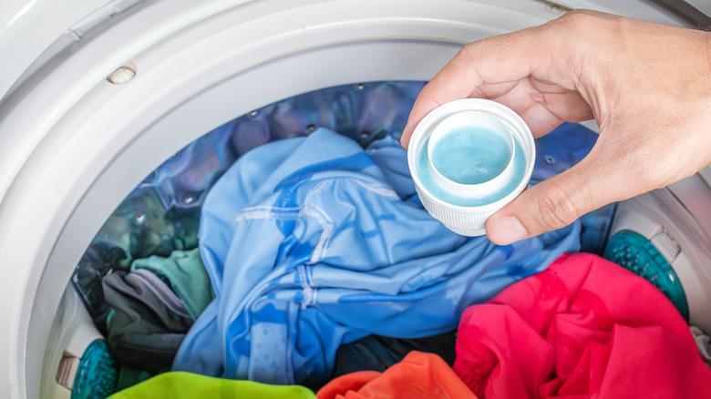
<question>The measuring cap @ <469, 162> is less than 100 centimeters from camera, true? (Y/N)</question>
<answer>Y</answer>
